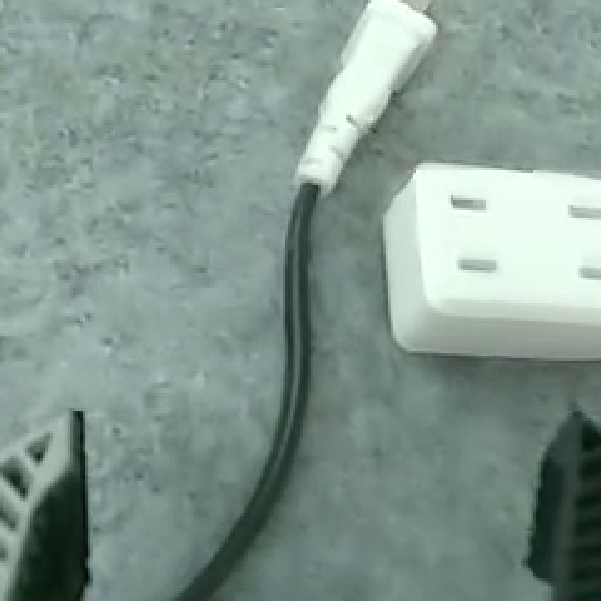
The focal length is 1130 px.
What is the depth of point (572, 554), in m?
0.11
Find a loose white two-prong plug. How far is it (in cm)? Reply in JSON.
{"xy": [379, 56], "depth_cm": 20.6}
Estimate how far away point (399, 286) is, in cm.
18.7
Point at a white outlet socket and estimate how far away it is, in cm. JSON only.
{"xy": [534, 259], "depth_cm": 18.1}
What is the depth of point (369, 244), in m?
0.20
